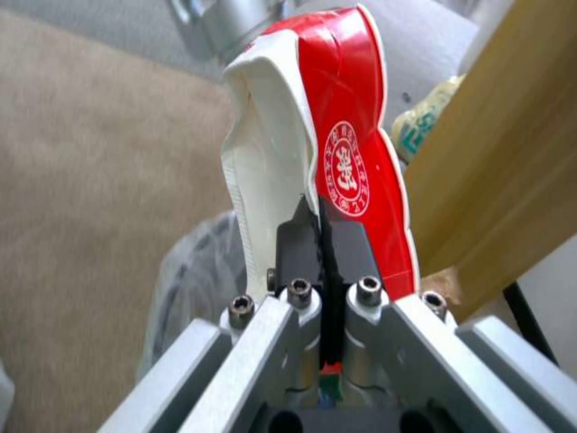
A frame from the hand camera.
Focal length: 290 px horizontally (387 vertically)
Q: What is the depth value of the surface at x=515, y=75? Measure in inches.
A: 15.0
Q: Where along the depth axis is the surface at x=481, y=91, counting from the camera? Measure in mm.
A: 392
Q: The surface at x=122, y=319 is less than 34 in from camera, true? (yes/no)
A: Yes.
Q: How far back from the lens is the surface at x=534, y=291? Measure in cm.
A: 90.1
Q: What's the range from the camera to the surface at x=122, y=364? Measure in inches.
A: 21.5
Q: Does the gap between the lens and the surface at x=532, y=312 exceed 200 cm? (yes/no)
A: No.
